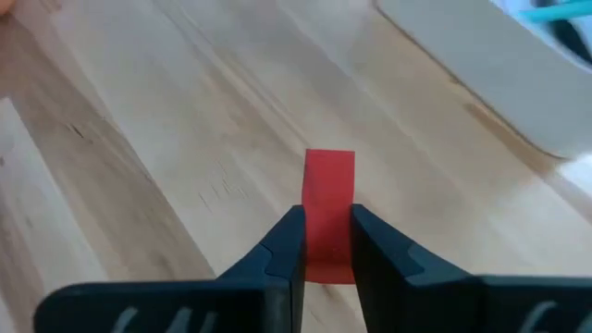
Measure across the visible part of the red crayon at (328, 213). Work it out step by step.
True size ≈ 4.6 cm
Edges: (328, 150), (328, 283)
Apparent size = 283 - 150 = 133 px
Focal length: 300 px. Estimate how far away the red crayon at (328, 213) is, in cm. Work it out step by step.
Depth = focal length × true size / apparent size = 300 × 4.6 / 133 = 10.4 cm
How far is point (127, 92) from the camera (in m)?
0.188
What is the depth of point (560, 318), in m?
0.035
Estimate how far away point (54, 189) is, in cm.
16.5
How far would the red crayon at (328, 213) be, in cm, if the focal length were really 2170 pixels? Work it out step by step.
Depth = focal length × true size / apparent size = 2170 × 4.6 / 133 = 75.1 cm
